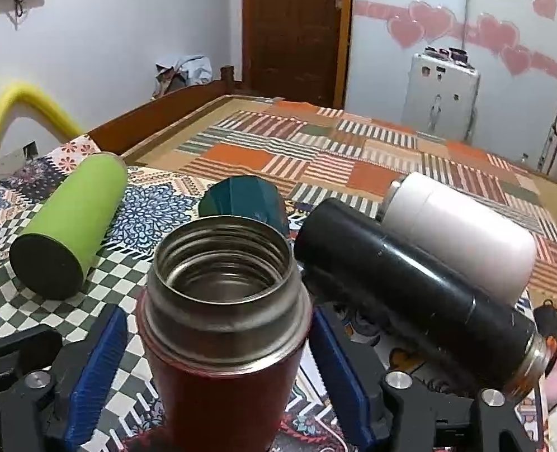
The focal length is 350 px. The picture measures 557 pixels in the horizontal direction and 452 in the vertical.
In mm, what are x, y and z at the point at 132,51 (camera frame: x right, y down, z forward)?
(-751, -958, 1574)

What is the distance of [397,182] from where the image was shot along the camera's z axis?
0.282 m

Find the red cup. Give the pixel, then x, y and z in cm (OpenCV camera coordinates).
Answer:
[226,349], at (-1.4, 3.5, 9.3)

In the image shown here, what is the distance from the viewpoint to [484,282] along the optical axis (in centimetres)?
22.4

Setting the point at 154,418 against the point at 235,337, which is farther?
the point at 154,418

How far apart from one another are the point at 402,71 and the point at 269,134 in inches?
52.47

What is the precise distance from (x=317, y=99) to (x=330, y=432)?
281.0 centimetres

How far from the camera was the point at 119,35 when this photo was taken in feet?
4.716

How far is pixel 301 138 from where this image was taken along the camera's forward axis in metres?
1.053

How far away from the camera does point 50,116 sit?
3.814 ft

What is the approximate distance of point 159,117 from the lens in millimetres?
998

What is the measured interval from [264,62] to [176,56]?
92.9cm

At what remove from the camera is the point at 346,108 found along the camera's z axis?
2140 millimetres

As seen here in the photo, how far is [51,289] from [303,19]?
2765mm

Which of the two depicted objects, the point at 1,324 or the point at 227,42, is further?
the point at 227,42

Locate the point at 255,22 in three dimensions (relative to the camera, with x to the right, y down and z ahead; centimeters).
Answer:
(-12.2, -168.5, 251.7)

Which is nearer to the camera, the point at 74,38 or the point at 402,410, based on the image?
the point at 402,410

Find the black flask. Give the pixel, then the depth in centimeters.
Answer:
(410, 299), 21.1 centimeters

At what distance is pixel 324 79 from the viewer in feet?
8.554
